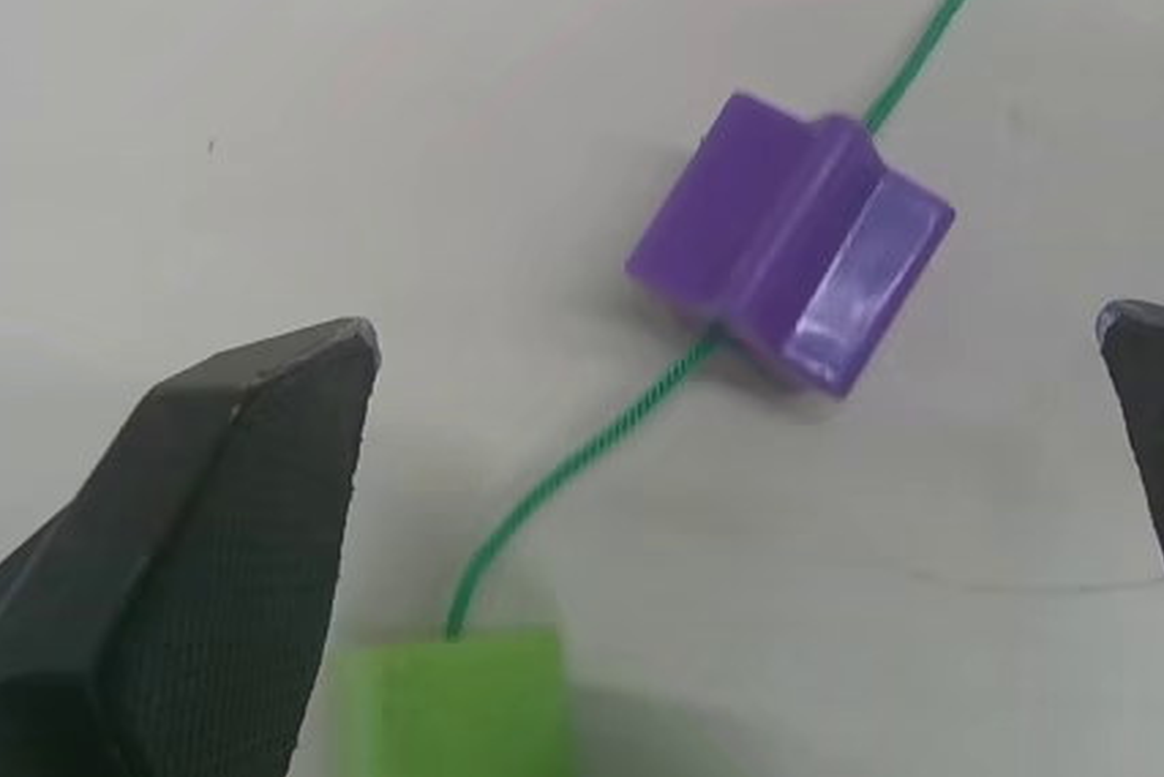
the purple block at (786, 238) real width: 3.2 cm
